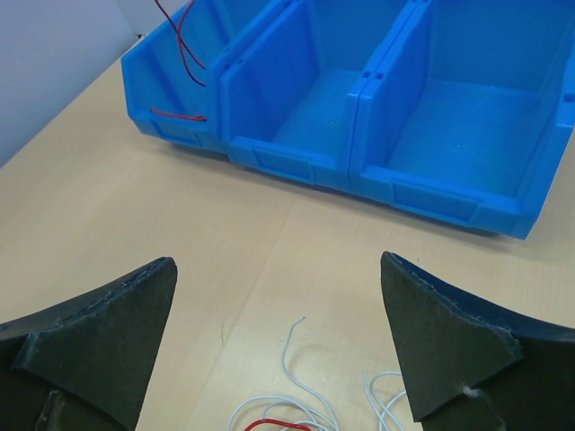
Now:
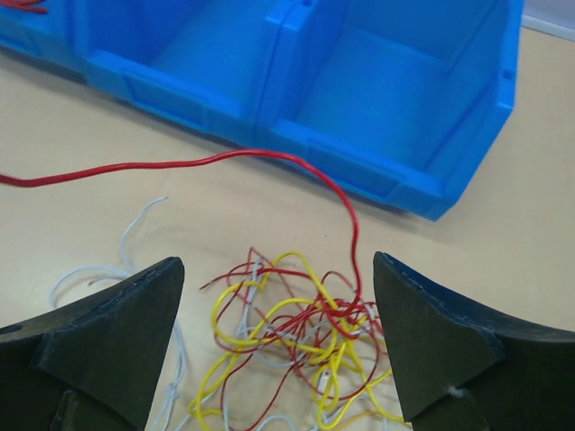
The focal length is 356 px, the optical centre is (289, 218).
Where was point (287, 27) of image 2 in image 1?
[363, 97]
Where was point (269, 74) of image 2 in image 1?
[354, 134]
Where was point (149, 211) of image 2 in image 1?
[273, 247]
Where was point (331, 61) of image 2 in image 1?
[418, 112]
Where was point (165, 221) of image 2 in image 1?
[285, 254]
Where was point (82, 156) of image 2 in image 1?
[227, 211]
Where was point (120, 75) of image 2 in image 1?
[251, 151]
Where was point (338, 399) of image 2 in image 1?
hidden
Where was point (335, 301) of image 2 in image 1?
hidden
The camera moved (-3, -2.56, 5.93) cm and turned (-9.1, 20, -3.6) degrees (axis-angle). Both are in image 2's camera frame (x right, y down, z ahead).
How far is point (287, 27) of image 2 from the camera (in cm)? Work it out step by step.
Same point in image 1: (363, 97)
Lens distortion: small
Corrected for the turn = (363, 97) rotated by (9.1, -20, 3.6) degrees = (248, 33)
Disparity in x = 248 - 287 = -39 px
Pixels from centre = 248 - 289 = -41 px
Depth = (focal length * move right - pixels from centre * move ahead) / disparity = (356 * (-3) - (-41) * 5.93) / (-39) = (-1068 - (-243.13)) / (-39) = -824.87 / (-39) = 21.2 cm
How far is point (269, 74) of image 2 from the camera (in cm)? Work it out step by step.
Same point in image 1: (354, 134)
Lens distortion: small
Corrected for the turn = (354, 134) rotated by (9.1, -20, 3.6) degrees = (236, 72)
Disparity in x = 236 - 269 = -33 px
Pixels from centre = 236 - 289 = -53 px
Depth = (focal length * move right - pixels from centre * move ahead) / disparity = (356 * (-3) - (-53) * 5.93) / (-33) = (-1068 - (-314.29)) / (-33) = -753.71 / (-33) = 22.8 cm
